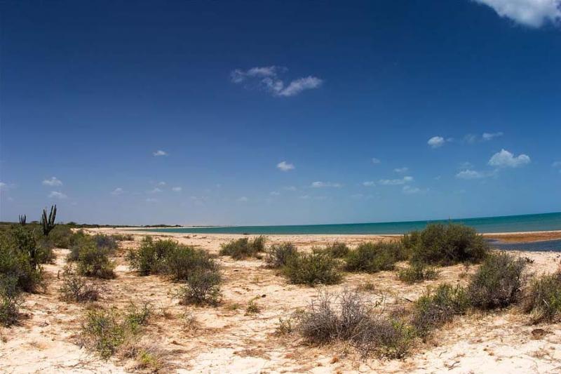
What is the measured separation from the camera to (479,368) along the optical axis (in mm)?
4312

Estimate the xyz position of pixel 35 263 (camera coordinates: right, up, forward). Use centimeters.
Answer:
(-657, -205, 976)

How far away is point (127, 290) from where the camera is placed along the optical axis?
955 cm

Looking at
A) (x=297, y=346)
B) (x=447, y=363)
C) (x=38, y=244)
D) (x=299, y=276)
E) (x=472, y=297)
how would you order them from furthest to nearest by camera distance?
(x=38, y=244), (x=299, y=276), (x=472, y=297), (x=297, y=346), (x=447, y=363)

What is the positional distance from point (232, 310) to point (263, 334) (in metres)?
1.73

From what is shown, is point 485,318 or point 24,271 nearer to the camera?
point 485,318

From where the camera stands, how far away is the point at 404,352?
193 inches

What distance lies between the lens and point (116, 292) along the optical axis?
9234 millimetres

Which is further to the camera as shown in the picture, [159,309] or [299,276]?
[299,276]

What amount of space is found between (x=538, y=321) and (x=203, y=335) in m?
5.34

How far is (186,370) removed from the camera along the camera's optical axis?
4672 mm

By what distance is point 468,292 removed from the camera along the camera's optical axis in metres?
6.85

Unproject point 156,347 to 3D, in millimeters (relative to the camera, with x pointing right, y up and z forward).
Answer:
(-1757, -2280, 5164)

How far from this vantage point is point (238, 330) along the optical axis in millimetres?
6473

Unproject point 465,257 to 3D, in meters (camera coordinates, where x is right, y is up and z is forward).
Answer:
(7.05, -2.70, 13.88)

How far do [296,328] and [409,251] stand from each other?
11.1 meters

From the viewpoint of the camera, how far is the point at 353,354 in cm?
503

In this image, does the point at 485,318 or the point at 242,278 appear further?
the point at 242,278

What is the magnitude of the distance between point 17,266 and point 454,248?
1364 cm

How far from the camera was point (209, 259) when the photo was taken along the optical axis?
1381cm

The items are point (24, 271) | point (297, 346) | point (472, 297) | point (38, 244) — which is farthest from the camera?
point (38, 244)

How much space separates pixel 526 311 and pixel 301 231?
222ft

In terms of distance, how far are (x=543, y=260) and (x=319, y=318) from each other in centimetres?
1319
